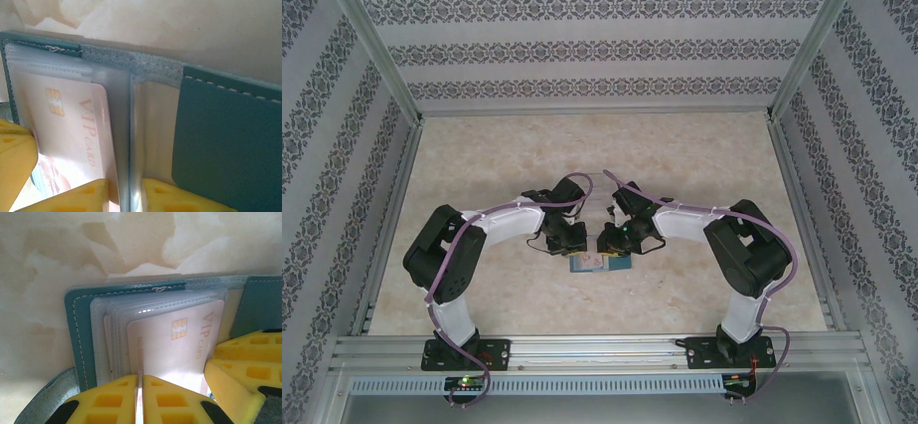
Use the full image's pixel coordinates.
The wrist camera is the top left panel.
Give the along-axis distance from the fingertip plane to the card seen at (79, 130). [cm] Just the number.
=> 0.9
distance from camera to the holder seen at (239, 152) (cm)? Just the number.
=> 6.1
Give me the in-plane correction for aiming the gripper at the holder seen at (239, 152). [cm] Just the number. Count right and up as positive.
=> 3.0, 3.4
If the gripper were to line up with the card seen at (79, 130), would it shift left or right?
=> left
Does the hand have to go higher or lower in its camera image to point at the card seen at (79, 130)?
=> up
